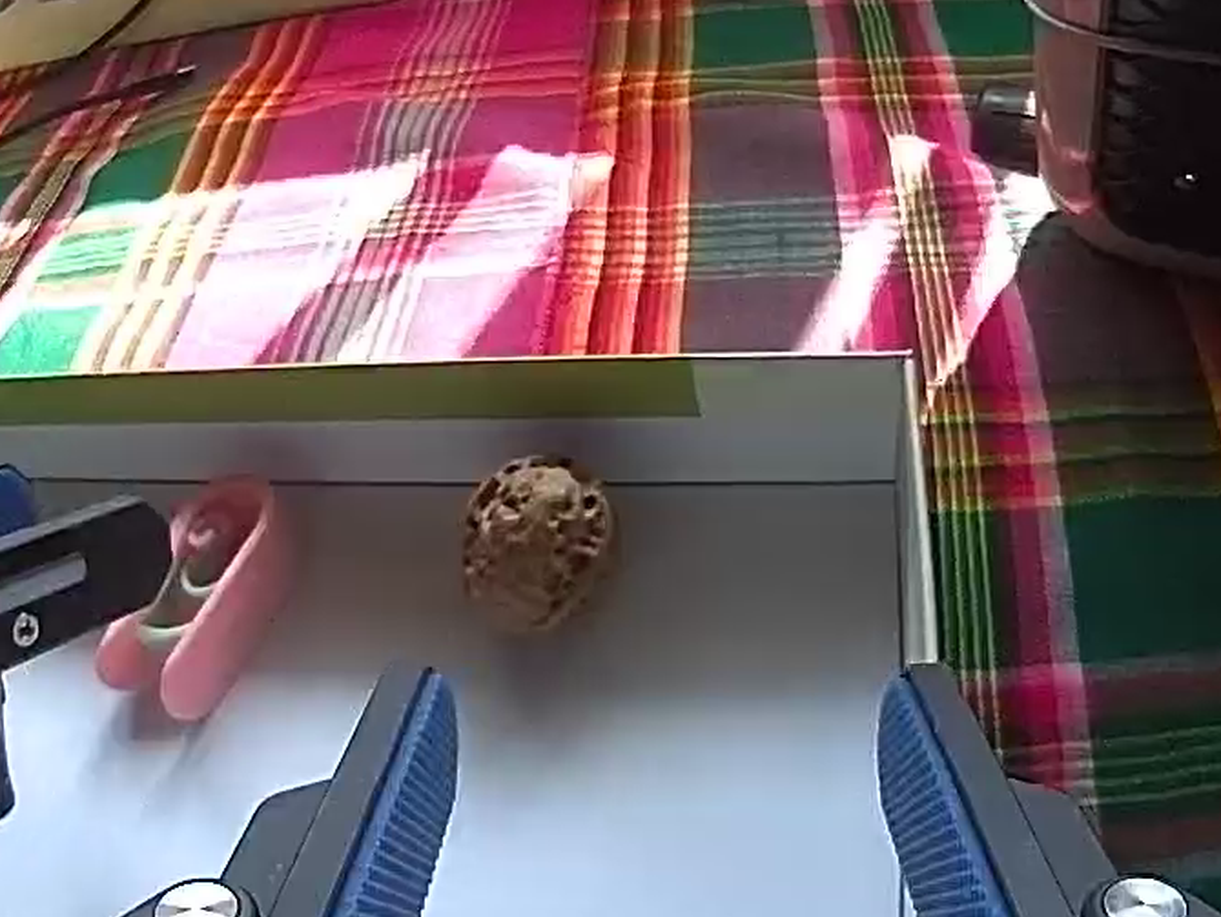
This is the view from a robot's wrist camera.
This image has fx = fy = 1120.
Query: 13 mm: is the walnut wider than that?
Result: Yes.
